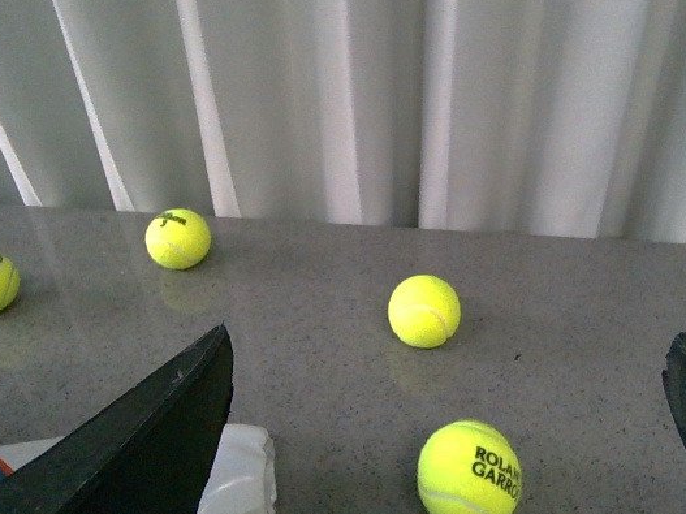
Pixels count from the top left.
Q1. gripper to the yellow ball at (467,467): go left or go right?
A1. right

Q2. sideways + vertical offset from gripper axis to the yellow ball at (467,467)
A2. right 1.4 inches / down 8.7 inches

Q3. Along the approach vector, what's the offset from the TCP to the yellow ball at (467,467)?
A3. 5.0 inches

